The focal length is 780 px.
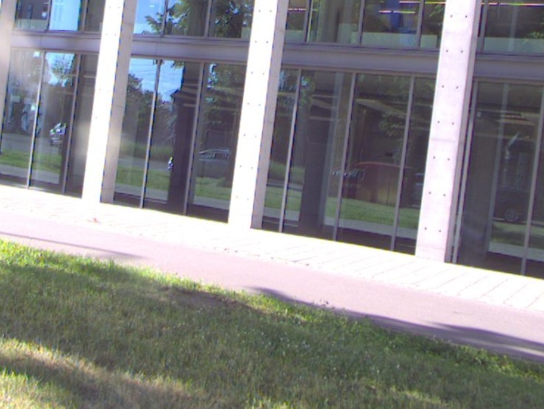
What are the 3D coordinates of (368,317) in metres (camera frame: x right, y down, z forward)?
(1.01, 1.15, 8.66)

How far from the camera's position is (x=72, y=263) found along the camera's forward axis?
930 centimetres

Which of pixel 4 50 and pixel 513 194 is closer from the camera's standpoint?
pixel 513 194

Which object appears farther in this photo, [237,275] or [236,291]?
[237,275]

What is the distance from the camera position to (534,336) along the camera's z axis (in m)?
8.88

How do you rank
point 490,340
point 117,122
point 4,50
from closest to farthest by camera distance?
point 490,340 < point 117,122 < point 4,50

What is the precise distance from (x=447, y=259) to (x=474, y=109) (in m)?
3.25

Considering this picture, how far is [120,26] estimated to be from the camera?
1688cm

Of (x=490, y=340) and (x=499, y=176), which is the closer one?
(x=490, y=340)

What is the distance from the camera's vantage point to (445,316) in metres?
9.40

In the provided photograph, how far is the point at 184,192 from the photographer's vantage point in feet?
66.8

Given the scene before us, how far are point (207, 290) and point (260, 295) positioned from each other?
23.1 inches

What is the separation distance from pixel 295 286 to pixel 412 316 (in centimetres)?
158

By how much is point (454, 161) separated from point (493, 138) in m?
3.54

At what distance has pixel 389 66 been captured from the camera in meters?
16.2

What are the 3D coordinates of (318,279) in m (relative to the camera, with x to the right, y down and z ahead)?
(0.59, 0.96, 10.74)

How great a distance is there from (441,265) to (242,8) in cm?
2228

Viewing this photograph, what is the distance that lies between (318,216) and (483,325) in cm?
986

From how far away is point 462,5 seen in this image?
13.8 metres

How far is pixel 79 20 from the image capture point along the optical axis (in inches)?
857

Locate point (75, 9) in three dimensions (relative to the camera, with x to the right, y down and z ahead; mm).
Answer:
(-5404, -5164, 20896)

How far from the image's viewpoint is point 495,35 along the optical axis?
1701 centimetres

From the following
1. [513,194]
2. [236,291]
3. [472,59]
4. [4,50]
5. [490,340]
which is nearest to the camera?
[490,340]
